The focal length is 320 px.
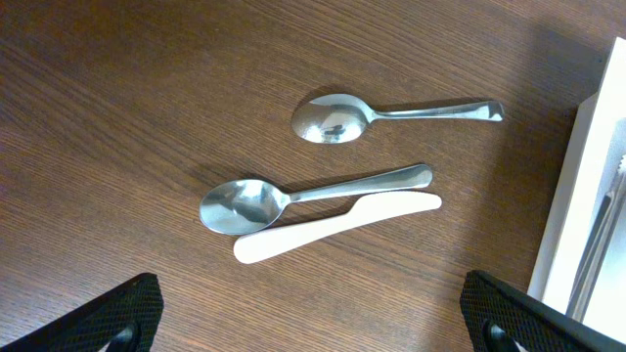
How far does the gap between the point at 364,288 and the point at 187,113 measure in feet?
0.674

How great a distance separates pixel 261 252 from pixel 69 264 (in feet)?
0.481

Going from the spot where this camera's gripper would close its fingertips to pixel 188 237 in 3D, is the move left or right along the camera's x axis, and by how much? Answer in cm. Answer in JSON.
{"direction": "left", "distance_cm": 9.9}

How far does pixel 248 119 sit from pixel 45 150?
0.162 m

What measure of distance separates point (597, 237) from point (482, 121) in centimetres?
14.0

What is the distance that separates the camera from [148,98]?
26.2 centimetres

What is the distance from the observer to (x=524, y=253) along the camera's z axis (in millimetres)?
274

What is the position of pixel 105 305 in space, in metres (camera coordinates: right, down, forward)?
(-0.048, 0.029, 0.071)

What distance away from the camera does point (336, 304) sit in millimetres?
255

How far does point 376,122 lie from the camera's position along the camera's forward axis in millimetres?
277

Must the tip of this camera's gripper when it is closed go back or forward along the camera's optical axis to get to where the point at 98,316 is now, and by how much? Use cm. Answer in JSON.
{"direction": "back", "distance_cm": 2.7}

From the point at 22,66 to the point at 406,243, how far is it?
34.8 centimetres

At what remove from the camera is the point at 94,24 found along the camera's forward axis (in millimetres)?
267

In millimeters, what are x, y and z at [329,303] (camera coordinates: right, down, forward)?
(12, 102, 255)

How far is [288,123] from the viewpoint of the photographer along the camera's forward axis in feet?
0.886

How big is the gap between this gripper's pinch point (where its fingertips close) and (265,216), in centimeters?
15.5

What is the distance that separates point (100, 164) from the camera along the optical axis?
0.252 meters

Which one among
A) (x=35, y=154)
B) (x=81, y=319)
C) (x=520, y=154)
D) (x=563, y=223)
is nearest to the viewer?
(x=81, y=319)

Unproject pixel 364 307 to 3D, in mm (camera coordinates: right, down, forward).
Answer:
(40, 106, 257)

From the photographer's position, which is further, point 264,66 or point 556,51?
point 556,51

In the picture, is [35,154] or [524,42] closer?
[35,154]

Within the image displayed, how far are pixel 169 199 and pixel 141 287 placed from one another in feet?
0.601

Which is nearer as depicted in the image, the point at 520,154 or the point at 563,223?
the point at 563,223

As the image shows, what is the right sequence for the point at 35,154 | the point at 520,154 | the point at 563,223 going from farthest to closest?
the point at 520,154 → the point at 35,154 → the point at 563,223

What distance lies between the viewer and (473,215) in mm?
275

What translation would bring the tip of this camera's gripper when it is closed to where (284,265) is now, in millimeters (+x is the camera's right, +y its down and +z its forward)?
(-24, 37, 160)

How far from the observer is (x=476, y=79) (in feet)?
0.955
